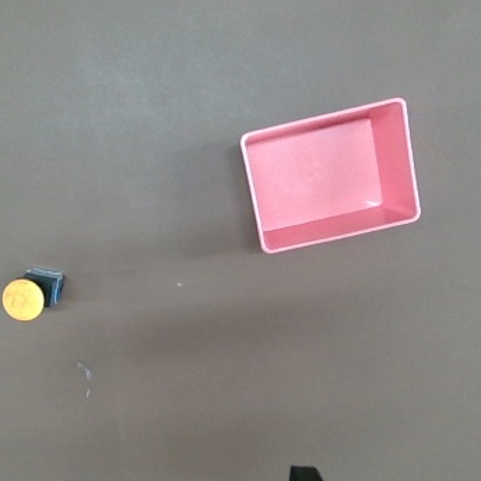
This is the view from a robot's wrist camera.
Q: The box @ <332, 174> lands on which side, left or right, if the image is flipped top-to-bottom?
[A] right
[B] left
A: [A]
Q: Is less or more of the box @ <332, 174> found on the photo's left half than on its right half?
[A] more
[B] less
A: [B]
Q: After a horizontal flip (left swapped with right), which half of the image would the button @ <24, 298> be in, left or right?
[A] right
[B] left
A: [A]
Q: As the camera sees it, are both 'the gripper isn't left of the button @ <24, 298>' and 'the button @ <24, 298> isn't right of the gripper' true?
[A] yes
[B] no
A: [A]
